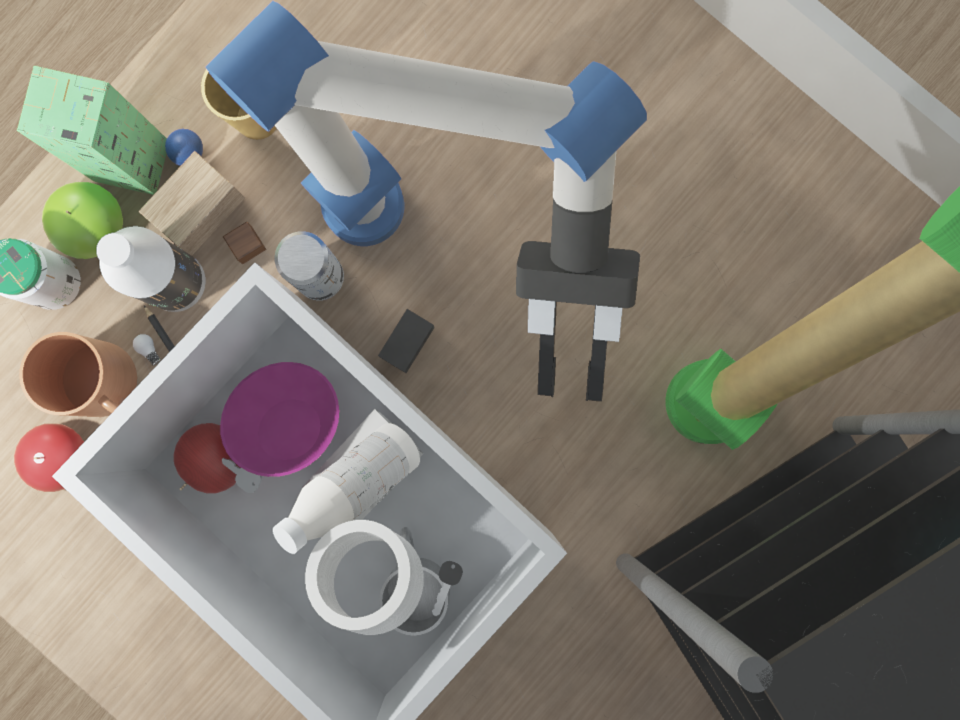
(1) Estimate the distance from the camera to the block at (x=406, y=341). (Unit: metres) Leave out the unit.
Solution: 1.22
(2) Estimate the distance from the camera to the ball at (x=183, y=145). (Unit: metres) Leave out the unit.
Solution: 1.23
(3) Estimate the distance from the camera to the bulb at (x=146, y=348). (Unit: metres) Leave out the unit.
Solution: 1.23
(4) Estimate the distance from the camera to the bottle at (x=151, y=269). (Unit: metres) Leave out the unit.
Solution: 1.09
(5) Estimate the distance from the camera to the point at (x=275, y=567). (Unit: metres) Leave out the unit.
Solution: 1.23
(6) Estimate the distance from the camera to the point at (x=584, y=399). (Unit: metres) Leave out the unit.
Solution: 1.25
